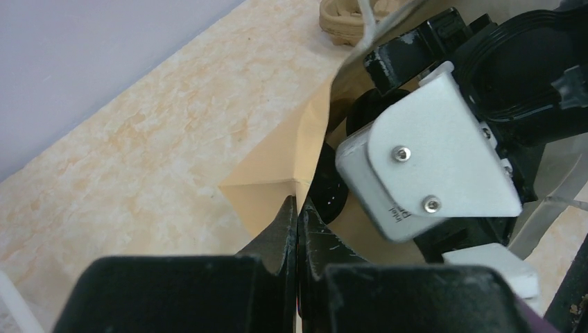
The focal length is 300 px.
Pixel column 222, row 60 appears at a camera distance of 573 millimetres.
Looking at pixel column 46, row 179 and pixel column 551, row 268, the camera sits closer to pixel column 551, row 268.
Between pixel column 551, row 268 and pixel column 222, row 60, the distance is 591 millimetres.
